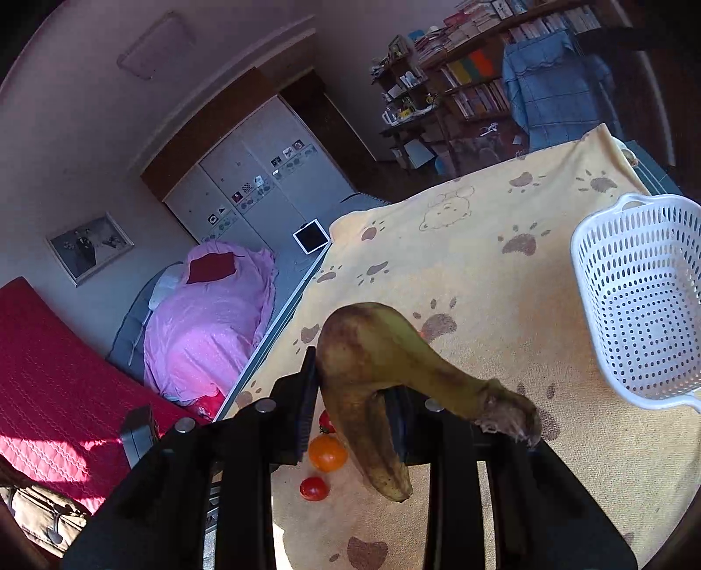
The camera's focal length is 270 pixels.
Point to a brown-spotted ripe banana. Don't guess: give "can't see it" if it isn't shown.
[373, 364]

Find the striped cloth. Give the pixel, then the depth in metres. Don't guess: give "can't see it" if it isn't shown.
can't see it

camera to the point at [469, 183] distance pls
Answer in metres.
The point at [469, 183] sits about 0.44 metres away.

